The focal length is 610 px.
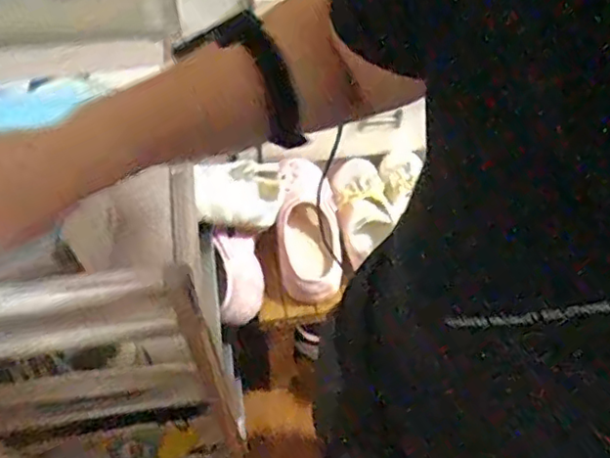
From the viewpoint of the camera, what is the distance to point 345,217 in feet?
3.310

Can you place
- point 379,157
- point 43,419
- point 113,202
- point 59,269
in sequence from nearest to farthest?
point 59,269
point 113,202
point 43,419
point 379,157

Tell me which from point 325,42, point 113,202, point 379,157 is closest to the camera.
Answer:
point 325,42

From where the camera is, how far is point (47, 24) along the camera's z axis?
775 millimetres

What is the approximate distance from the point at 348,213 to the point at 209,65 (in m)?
0.610

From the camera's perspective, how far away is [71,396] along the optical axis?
757 millimetres

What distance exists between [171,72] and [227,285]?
2.014 ft

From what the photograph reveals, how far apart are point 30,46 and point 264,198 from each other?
0.396 metres

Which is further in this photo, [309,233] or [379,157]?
[379,157]

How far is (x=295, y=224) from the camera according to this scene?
1009 millimetres

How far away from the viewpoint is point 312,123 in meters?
0.453

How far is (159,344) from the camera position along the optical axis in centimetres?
74.8

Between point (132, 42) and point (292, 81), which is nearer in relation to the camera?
point (292, 81)

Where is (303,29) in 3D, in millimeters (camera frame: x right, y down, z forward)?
(-1, -137, 422)

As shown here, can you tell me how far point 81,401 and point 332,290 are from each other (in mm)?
419

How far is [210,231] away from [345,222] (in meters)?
0.231

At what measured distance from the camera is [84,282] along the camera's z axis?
54.5cm

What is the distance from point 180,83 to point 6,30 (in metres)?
0.512

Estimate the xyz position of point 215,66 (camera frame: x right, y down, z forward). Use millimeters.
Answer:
(-62, -112, 423)

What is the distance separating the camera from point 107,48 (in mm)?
826

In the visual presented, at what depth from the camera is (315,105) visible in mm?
448

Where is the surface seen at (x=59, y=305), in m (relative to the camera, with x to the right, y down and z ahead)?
(-0.224, 0.070, 0.561)
